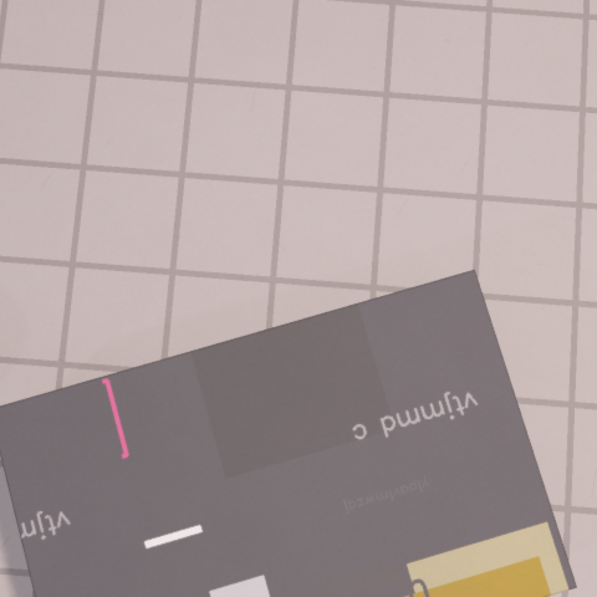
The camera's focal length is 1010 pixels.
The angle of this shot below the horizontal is 81°.
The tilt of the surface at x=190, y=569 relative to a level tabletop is 0°.
